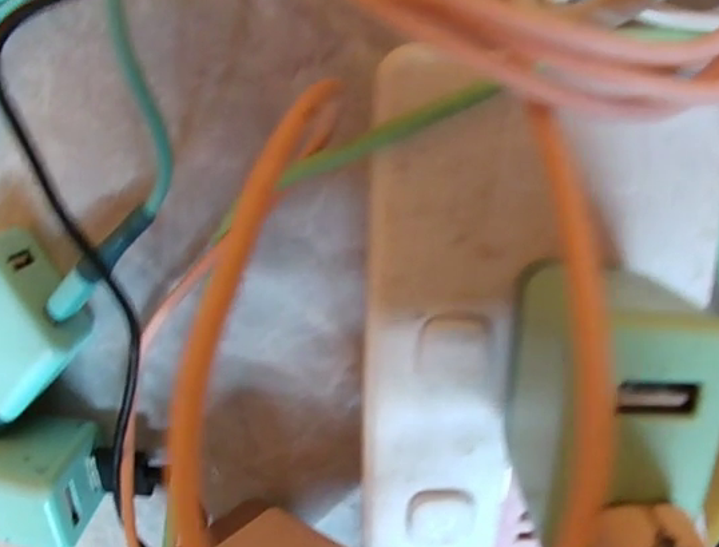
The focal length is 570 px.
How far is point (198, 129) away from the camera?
0.441ft

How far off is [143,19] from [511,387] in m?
0.127

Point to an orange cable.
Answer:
(187,388)

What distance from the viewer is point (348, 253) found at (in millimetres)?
141

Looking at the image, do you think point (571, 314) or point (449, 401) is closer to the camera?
point (571, 314)

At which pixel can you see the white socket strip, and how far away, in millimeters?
(456,332), 110 millimeters

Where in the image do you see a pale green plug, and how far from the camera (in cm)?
[623,408], 7.8 cm

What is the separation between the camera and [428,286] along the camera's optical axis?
10.9 cm

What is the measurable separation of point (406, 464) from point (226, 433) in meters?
0.061

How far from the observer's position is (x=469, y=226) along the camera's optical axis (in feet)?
0.347

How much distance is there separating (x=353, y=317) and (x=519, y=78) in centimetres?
7.6

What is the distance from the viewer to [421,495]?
4.73 inches

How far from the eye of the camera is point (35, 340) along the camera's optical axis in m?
0.125

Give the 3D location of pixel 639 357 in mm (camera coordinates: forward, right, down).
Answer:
(76, 41, 12)

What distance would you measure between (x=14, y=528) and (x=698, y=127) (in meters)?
0.198

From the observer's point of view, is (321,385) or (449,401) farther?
(321,385)

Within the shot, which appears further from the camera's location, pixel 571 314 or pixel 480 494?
pixel 480 494

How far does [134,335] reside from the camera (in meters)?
0.142

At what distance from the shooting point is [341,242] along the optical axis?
140 mm

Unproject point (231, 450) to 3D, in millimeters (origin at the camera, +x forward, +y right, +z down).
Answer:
(156, -38, 51)
